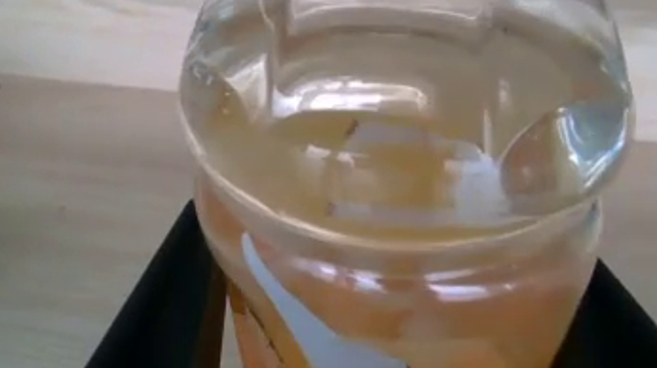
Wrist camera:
> Say the depth of pixel (37, 312). A rough figure will do.
roughly 32 centimetres
> Measure the straight-line distance from pixel (10, 190) to pixel (198, 319). A rough figure will do.
roughly 39 centimetres
> Pixel (10, 190): more than 60 centimetres from the lens or not? Yes or no?
no
> If you measured from the camera, would pixel (169, 10) or pixel (633, 238) be closer?
pixel (633, 238)
> does the camera sit more than 20 centimetres from pixel (156, 184)
Yes or no?
yes
> Camera-to-pixel (198, 319) range? A rough figure will do.
roughly 9 centimetres
> How far would I have to move to get from pixel (156, 184) to pixel (633, 238) in a straight line? A rough figure will do.
roughly 31 centimetres
